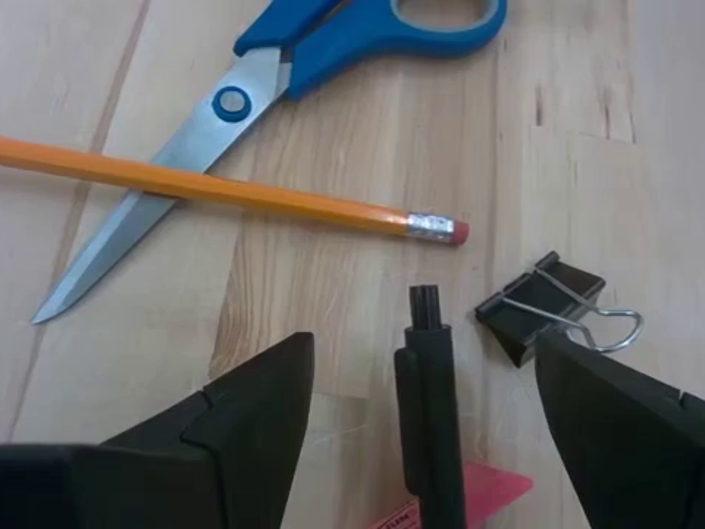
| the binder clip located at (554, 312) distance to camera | 0.13 m |
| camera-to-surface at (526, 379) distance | 0.14 m |
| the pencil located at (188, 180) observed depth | 0.14 m |
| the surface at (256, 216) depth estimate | 0.15 m |
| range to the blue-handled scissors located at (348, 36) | 0.15 m |
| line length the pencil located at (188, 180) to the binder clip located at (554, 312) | 0.11 m |
